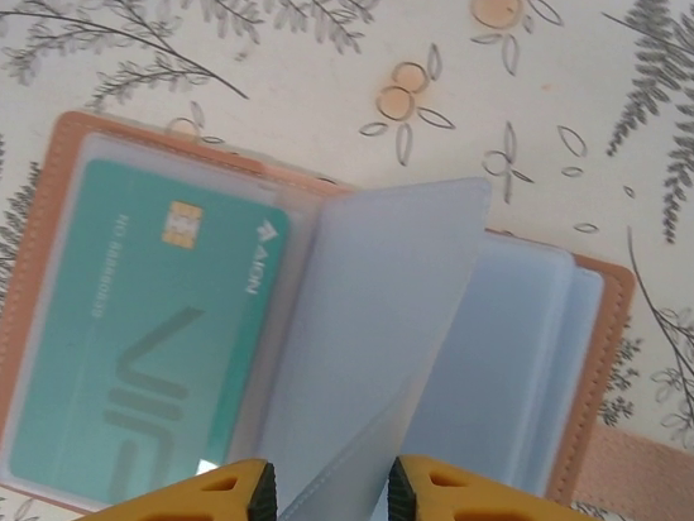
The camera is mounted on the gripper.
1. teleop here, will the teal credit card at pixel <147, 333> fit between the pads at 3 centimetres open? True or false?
false
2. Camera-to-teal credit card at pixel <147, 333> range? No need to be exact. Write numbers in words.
thirteen centimetres
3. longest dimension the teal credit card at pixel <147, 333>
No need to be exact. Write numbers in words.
nine centimetres
